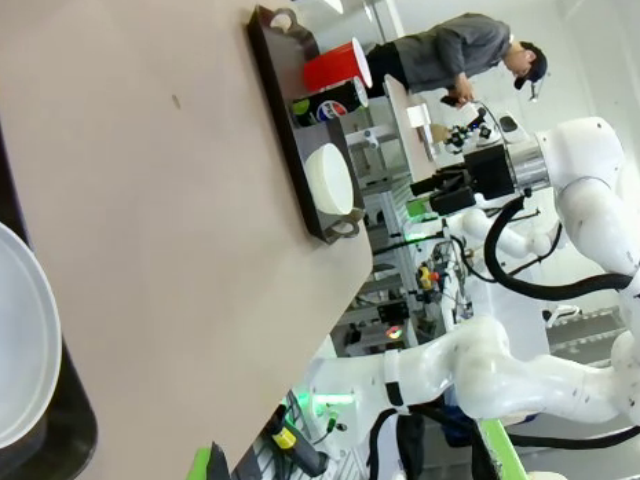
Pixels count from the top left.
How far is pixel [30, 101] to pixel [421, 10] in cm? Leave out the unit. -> 400.6
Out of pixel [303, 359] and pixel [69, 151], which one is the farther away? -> pixel [303, 359]
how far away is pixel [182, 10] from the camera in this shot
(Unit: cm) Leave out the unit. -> 56.5
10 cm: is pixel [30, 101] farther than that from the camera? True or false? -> true
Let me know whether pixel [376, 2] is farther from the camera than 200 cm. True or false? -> true
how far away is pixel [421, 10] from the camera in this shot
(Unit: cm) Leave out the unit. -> 376.1
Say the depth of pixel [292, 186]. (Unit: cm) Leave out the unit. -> 77.8
